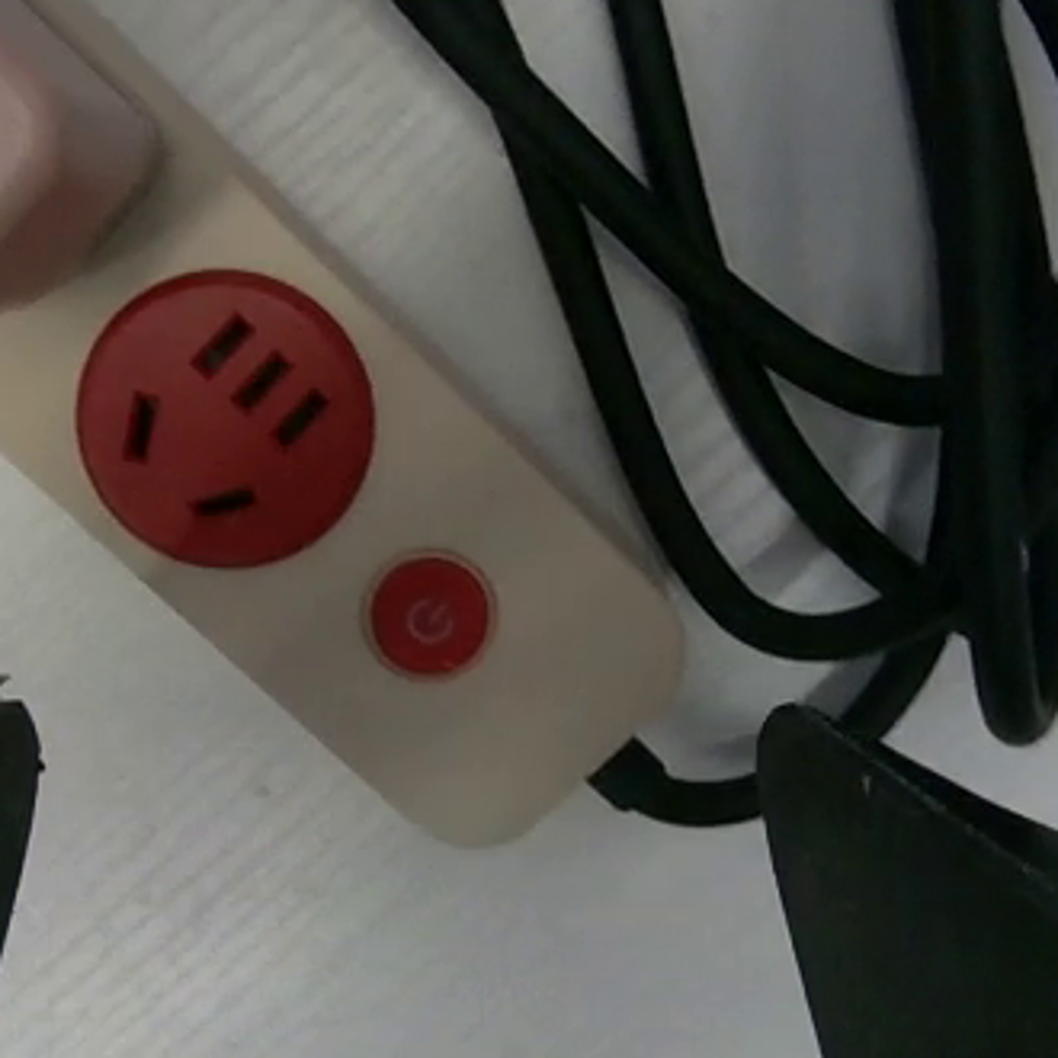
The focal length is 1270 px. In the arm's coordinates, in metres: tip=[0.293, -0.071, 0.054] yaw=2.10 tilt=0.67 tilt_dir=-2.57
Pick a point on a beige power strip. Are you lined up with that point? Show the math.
Beige power strip: pixel (463, 569)
Spot straight below the gripper: (401, 693)
Gap right in the image ~ 0.008 m
Gap up in the image ~ 0.017 m
Image right, in the arm's axes = (cos(yaw), sin(yaw)) = (cos(2.10), sin(2.10)) = (-0.505, 0.863)
Image up, in the arm's axes = (-sin(yaw), cos(yaw)) = (-0.863, -0.505)
Move = gap right * image right + gap up * image up = 0.008 * (-0.505, 0.863) + 0.017 * (-0.863, -0.505) = (-0.019, -0.002) m
Goal = tip + move = (0.293, -0.071) + (-0.019, -0.002) = (0.274, -0.073) m
Length of the move = sqrt((-0.019)**2 + (-0.002)**2) = 0.019 m
Lined up (within 0.02 m)? 0.019 < 0.02, so yes
